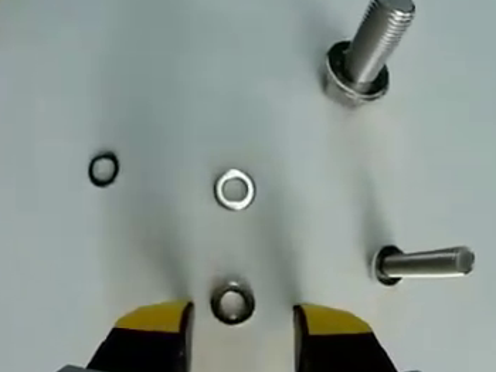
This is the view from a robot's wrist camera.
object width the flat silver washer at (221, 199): 1.9 cm
